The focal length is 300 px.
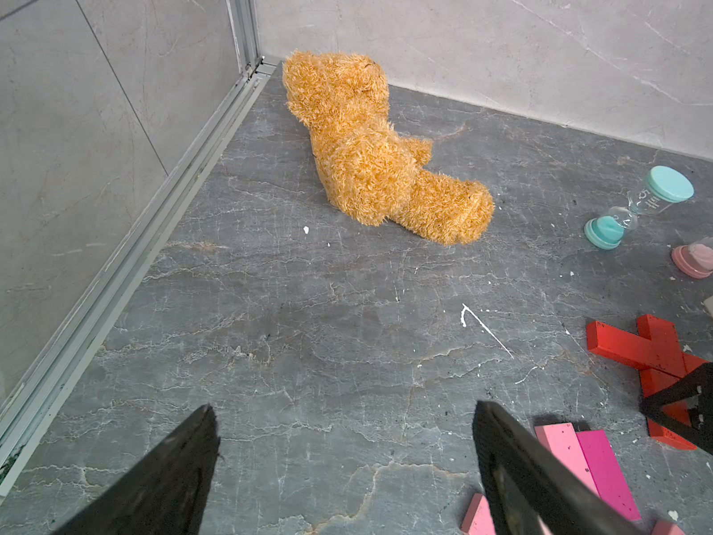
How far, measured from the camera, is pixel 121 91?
32.1cm

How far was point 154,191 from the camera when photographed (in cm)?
41.1

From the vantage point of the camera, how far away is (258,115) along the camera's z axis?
17.29 inches

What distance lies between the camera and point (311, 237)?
1.158 ft

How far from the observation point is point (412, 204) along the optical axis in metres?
0.318

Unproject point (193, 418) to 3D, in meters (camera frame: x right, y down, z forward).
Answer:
(-0.047, 0.040, 0.085)

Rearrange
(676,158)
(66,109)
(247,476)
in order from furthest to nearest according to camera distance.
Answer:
(676,158) > (66,109) > (247,476)

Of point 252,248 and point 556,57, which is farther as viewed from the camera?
point 556,57

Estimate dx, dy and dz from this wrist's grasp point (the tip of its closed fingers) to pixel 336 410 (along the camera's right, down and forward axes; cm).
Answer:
(-1.6, 7.3, 17.6)

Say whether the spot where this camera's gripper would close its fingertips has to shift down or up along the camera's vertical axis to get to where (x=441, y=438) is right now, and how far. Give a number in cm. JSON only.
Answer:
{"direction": "down", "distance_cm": 9.5}

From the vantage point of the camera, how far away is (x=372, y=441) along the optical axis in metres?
0.265

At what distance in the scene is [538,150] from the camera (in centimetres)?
47.2

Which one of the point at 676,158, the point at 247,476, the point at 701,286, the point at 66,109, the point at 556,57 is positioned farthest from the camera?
the point at 676,158

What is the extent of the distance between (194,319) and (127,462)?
115mm

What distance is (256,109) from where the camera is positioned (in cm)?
44.3

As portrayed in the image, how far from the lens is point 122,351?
274mm

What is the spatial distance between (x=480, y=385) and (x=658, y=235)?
0.349m

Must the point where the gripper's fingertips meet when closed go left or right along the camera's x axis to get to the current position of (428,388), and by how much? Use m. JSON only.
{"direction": "right", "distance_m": 0.071}

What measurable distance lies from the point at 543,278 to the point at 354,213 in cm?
26.5

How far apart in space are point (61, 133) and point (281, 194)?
21.5 cm

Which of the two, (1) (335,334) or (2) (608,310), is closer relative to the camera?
(1) (335,334)

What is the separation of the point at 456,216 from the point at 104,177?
0.391 meters

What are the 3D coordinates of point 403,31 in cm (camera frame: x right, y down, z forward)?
(7.6, -35.8, 47.3)

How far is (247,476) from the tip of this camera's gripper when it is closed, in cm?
20.3

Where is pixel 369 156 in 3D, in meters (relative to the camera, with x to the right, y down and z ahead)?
(0.009, -0.075, 0.212)

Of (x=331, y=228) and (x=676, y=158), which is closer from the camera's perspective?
(x=331, y=228)

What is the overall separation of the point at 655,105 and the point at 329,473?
0.699 meters
